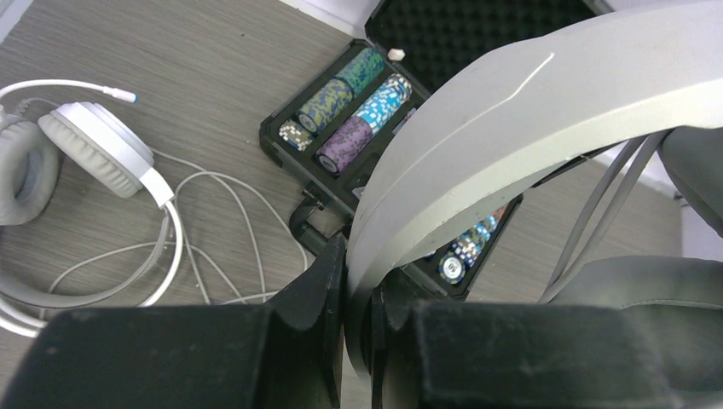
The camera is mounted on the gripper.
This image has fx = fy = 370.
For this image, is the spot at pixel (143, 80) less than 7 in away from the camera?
No.
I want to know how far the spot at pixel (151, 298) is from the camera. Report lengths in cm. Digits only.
36.9
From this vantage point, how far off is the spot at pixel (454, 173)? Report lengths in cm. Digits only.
7.6
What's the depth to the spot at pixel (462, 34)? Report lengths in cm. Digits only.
45.5
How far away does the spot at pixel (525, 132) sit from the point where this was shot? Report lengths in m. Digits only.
0.068
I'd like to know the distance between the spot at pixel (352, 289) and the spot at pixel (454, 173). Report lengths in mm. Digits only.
42
